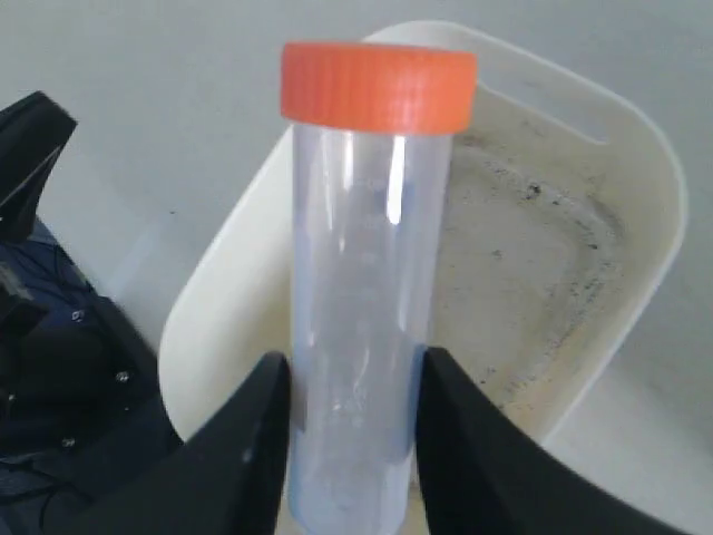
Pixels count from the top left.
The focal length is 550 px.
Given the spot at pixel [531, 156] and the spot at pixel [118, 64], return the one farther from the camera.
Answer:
The spot at pixel [118, 64]
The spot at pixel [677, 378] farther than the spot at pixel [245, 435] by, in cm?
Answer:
Approx. 24.1 cm
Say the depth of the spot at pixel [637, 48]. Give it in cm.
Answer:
Approx. 36.4 cm
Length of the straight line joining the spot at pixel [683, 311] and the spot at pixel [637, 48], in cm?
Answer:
Approx. 17.3 cm
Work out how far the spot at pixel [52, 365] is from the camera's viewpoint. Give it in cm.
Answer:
Approx. 37.5 cm
